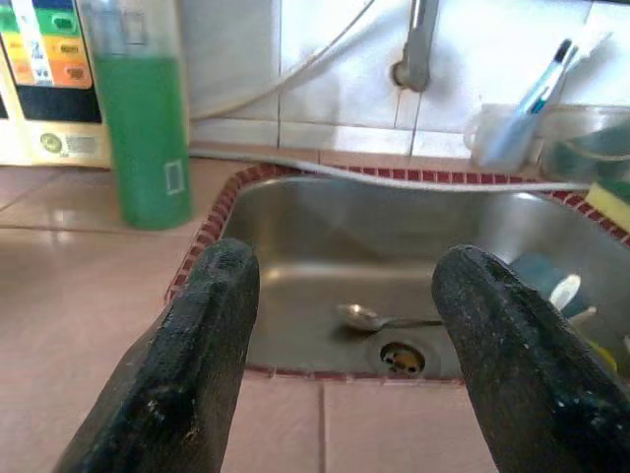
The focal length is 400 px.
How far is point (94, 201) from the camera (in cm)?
36.6
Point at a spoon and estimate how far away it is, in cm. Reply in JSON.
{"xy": [370, 317], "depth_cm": 49.1}
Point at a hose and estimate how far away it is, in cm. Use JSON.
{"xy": [294, 72], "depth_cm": 51.0}
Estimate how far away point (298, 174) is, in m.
0.496
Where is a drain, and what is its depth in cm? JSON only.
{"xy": [401, 359], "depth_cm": 45.9}
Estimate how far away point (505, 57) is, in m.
0.519
